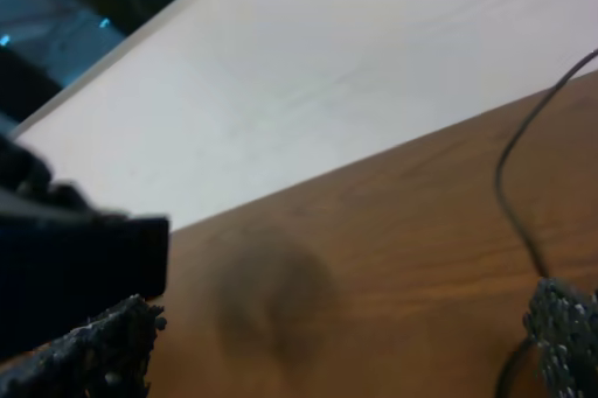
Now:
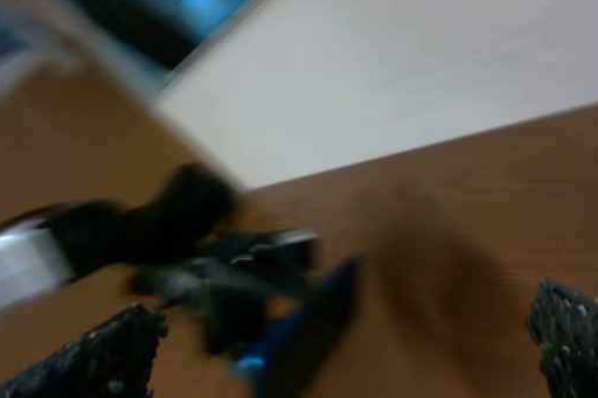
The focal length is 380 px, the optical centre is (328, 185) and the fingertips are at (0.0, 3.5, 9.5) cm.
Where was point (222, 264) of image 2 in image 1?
out of view
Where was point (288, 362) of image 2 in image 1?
[48, 273]
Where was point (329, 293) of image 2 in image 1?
[135, 228]
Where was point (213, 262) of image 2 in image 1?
out of view
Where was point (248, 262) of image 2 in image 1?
[30, 192]
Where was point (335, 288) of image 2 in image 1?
[143, 227]
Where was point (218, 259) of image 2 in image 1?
out of view
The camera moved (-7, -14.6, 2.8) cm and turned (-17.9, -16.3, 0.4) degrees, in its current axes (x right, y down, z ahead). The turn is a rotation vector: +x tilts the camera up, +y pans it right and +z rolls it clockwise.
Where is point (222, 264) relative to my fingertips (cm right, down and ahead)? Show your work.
Same point in image 1: out of view, so can't triangulate
Depth: about 27.7 cm
Right of the camera = (x - centre x) * depth / focal length = (222 - 328) * 27.7 / 380 = -7.7 cm
Down from the camera = (y - centre y) * depth / focal length = (264 - 185) * 27.7 / 380 = 5.8 cm
Offset = (right, down, depth) - fingertips = (-7.7, 5.8, 27.7) - (0.0, 3.5, 9.5) = (-7.7, 2.3, 18.2) cm
Is that point where the fingertips would close? no
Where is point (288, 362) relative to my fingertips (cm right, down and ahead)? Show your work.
Same point in image 1: (48, 273)
Lens distortion: small
Corrected for the turn = (48, 273) rotated by (17.9, 16.3, -0.4) degrees = (193, 149)
Shift in y = 149 - 362 = -213 px
Pixels from centre = 149 - 185 = -36 px
Depth = (focal length * move down - pixels from centre * move ahead) / shift = (380 * (-14.6) - (-36) * 2.8) / (-213) = (-5548 - (-100.8)) / (-213) = -5447.2 / (-213) = 25.6 cm
Right of the camera = (x - centre x) * depth / focal length = (288 - 328) * 25.6 / 380 = -2.7 cm
Down from the camera = (y - centre y) * depth / focal length = (362 - 185) * 25.6 / 380 = 11.9 cm
Offset = (right, down, depth) - fingertips = (-2.7, 11.9, 25.6) - (0.0, 3.5, 9.5) = (-2.7, 8.4, 16.1) cm
Is that point where the fingertips would close? no
